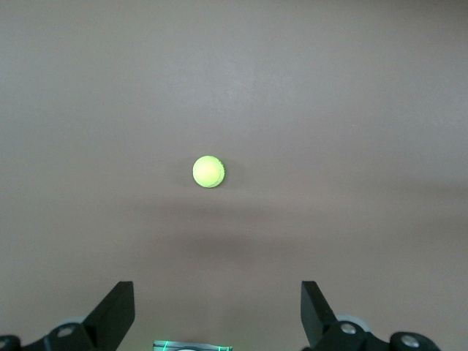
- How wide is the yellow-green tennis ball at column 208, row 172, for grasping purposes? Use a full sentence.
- Side to side, the width of the yellow-green tennis ball at column 208, row 172 is about 6.7 cm.
